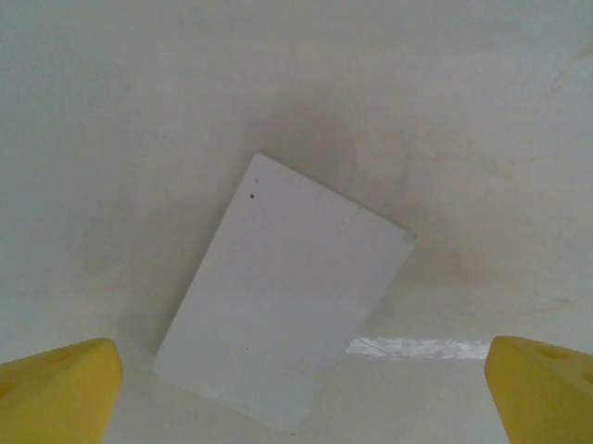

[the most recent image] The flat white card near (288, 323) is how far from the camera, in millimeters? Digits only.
114
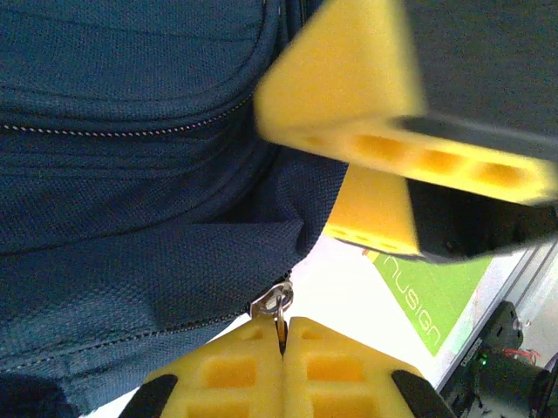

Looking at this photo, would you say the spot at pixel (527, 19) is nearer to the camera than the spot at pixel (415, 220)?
Yes
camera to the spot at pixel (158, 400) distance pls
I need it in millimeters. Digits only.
56
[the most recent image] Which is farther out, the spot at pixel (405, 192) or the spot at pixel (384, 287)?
spot at pixel (384, 287)
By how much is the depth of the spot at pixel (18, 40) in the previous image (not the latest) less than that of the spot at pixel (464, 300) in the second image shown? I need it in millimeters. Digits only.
290
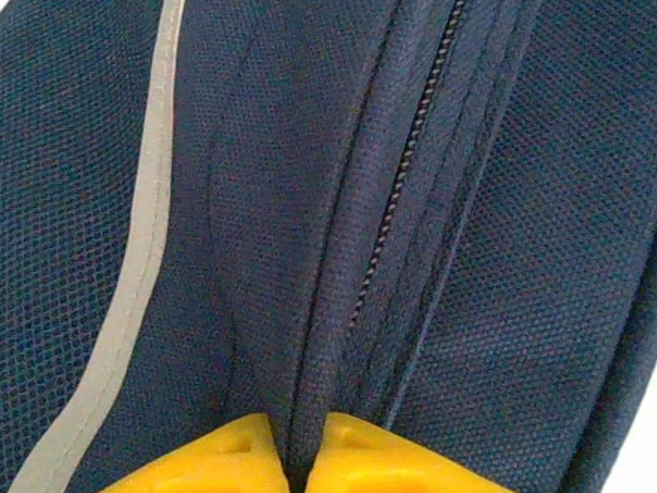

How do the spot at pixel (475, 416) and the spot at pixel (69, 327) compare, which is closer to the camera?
spot at pixel (475, 416)
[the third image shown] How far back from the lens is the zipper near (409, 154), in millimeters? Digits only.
87
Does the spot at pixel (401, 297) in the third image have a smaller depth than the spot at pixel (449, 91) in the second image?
No
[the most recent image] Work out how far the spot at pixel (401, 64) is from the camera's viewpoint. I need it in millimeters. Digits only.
83
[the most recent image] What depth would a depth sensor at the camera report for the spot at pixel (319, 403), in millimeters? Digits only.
83
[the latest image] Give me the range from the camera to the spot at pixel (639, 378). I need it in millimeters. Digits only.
97
